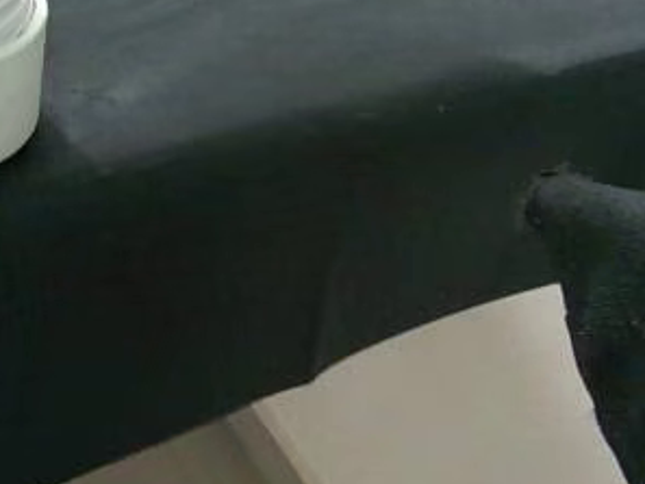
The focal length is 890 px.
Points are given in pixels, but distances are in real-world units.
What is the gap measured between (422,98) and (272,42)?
58 millimetres

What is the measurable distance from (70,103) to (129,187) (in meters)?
0.035

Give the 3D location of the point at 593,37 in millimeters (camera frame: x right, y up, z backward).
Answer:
(109, 83, -369)

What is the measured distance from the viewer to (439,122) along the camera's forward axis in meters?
0.324

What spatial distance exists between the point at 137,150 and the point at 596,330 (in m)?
0.194

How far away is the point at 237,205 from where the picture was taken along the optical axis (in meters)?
0.290

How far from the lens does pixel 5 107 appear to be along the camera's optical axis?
0.789 ft

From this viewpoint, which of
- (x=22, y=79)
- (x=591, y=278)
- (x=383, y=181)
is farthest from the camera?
(x=383, y=181)

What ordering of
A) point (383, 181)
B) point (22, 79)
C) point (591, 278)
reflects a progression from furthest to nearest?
point (383, 181) → point (22, 79) → point (591, 278)

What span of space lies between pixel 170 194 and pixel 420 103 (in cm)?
10.0

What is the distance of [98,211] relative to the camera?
26.1 centimetres

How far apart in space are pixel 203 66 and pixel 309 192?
57mm

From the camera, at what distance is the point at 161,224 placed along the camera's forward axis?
27.6 centimetres

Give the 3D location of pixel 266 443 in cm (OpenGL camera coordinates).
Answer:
(-5.9, -20.2, -91.4)

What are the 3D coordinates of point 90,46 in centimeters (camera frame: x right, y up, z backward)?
(-8.0, 6.7, -29.4)

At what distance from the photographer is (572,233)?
0.337 ft

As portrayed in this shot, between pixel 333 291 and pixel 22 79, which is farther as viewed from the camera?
pixel 333 291

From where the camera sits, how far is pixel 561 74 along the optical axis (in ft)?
1.148

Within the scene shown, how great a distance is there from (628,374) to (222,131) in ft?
0.675

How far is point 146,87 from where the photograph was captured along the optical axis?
28.5 cm

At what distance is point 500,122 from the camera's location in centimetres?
34.1

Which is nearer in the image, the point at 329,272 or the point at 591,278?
the point at 591,278

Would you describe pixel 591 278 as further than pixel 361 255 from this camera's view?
No
